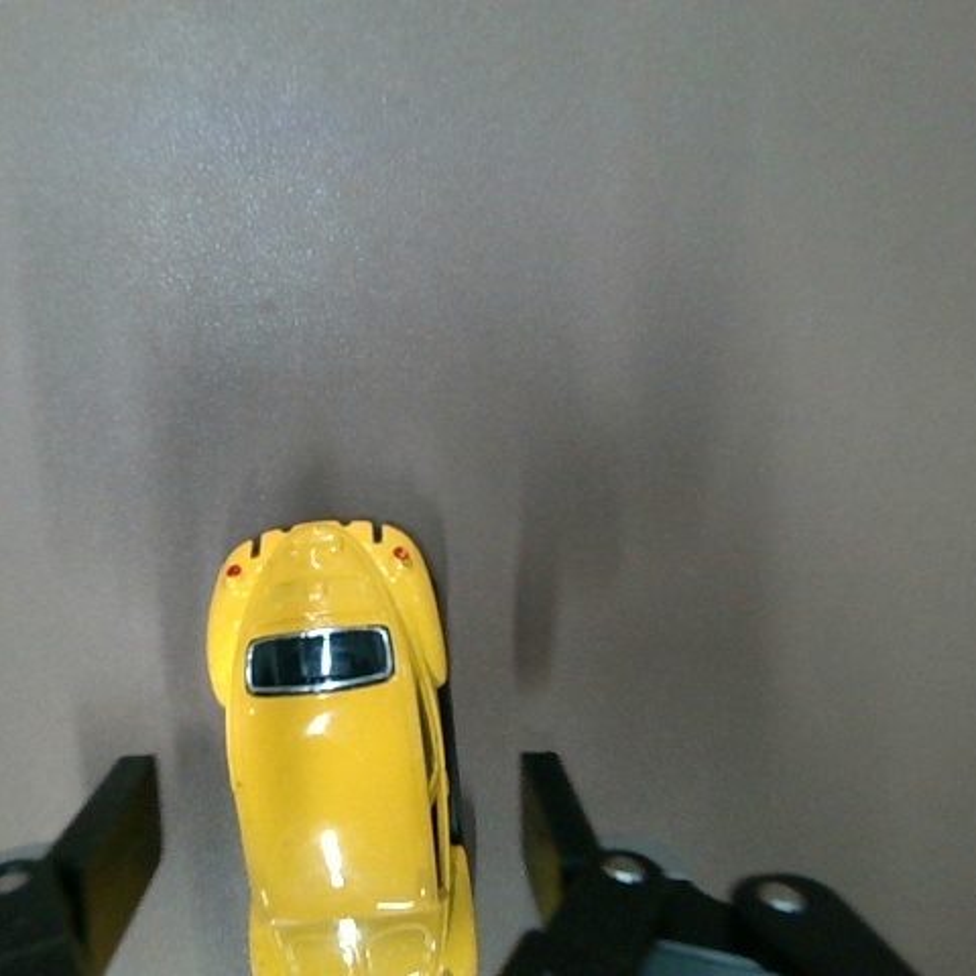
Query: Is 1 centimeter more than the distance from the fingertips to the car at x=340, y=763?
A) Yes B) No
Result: B
